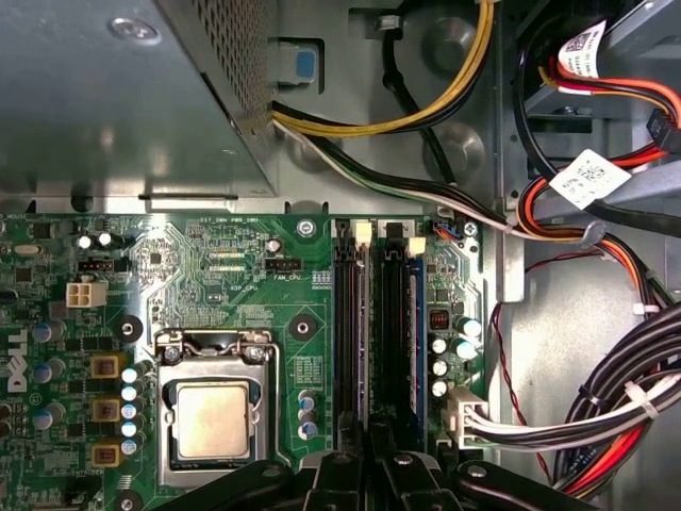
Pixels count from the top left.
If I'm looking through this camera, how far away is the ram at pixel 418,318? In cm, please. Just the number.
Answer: 16.0
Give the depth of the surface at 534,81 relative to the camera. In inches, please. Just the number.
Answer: 6.6
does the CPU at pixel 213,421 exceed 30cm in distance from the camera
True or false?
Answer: False.
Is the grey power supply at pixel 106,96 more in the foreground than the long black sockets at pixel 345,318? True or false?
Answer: True.
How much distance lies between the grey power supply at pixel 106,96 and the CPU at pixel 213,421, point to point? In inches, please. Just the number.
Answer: 5.5
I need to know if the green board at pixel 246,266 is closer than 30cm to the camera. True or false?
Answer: True.
